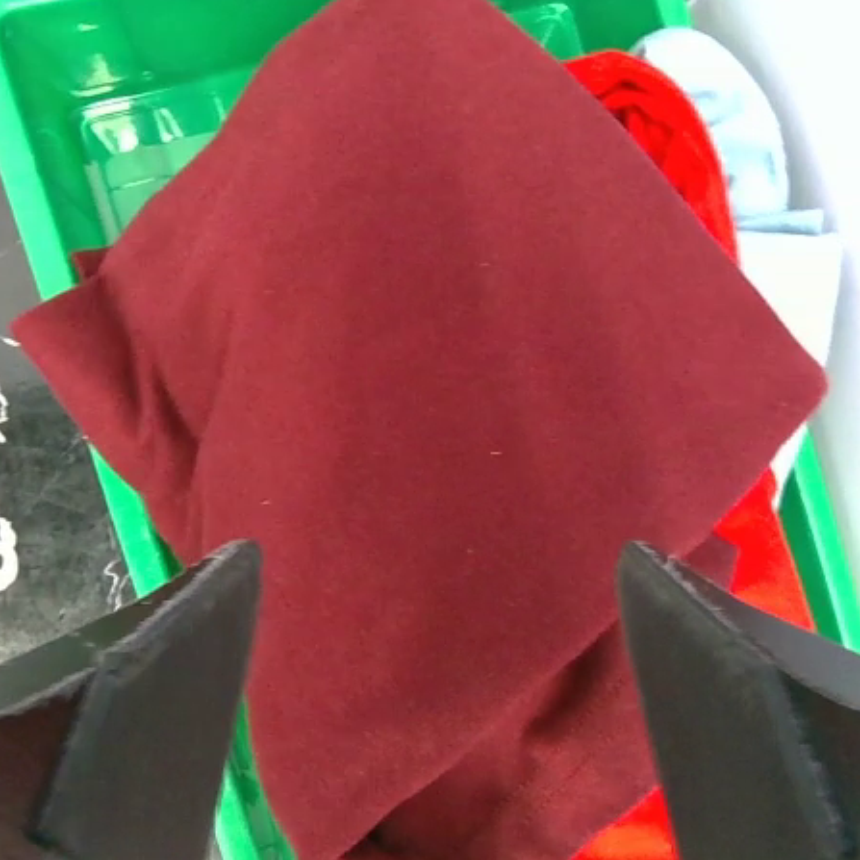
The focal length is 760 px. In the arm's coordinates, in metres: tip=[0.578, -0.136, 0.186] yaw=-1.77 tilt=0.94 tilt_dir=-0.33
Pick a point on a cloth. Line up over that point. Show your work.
Cloth: at (401, 354)
Spot straight below the gripper: (416, 550)
Error right in the image ≈ -0.002 m
Error up in the image ≈ 0.047 m
Image right, in the arm's axes = (cos(yaw), sin(yaw)) = (cos(-1.77), sin(-1.77)) = (-0.198, -0.980)
Image up, in the arm's axes = (-sin(yaw), cos(yaw)) = (0.980, -0.198)
Move = error right × image right + error up × image up = -0.002 × (-0.198, -0.980) + 0.047 × (0.980, -0.198) = (0.046, -0.007) m
Goal = tip + move = (0.578, -0.136) + (0.046, -0.007) = (0.624, -0.143) m
Distance to move = √(0.046² + (-0.007)²) = 0.047 m
Already lined up (within 0.02 m)? 0.047 ≥ 0.02, so no
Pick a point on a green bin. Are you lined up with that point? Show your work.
Green bin: at (104, 87)
Spot straight below the gripper: (416, 550)
Error right in the image ≈ -0.103 m
Error up in the image ≈ 0.172 m
Image right, in the arm's axes = (cos(yaw), sin(yaw)) = (cos(-1.77), sin(-1.77)) = (-0.198, -0.980)
Image up, in the arm's axes = (-sin(yaw), cos(yaw)) = (0.980, -0.198)
Move = error right × image right + error up × image up = -0.103 × (-0.198, -0.980) + 0.172 × (0.980, -0.198) = (0.189, 0.067) m
Goal = tip + move = (0.578, -0.136) + (0.189, 0.067) = (0.767, -0.069) m
Distance to move = √(0.189² + 0.067²) = 0.201 m
Lined up (within 0.02 m)? 0.201 ≥ 0.02, so no
